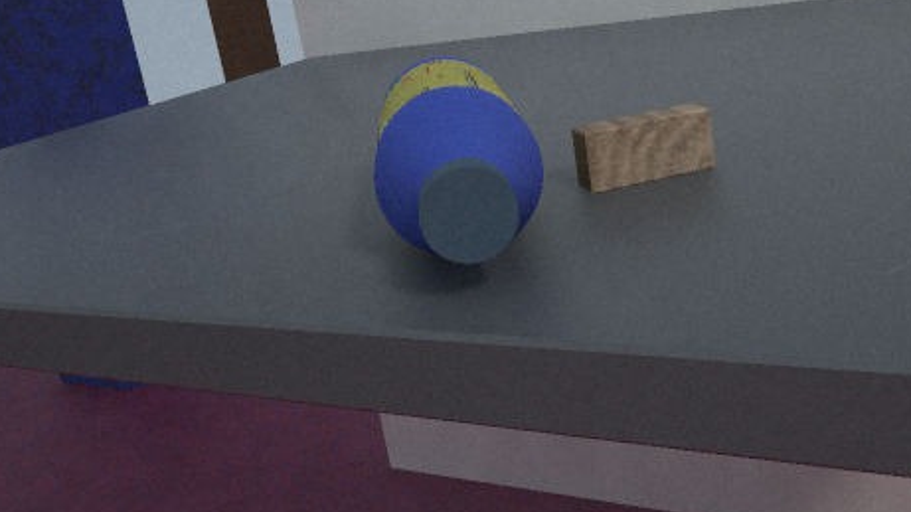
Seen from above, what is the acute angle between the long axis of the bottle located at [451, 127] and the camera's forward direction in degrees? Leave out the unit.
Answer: 0
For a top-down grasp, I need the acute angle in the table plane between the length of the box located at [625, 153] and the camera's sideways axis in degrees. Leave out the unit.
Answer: 11
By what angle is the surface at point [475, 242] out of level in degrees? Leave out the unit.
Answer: 90
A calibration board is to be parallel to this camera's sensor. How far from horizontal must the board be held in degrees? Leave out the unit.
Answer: 72
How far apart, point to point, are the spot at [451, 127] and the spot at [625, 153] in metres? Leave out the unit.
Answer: 0.107
